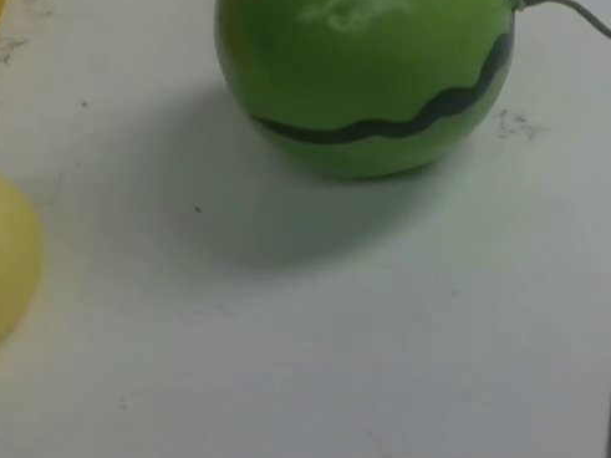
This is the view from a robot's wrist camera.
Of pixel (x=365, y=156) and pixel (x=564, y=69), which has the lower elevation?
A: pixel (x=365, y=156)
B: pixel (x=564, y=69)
B
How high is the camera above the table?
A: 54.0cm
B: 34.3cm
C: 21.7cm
C
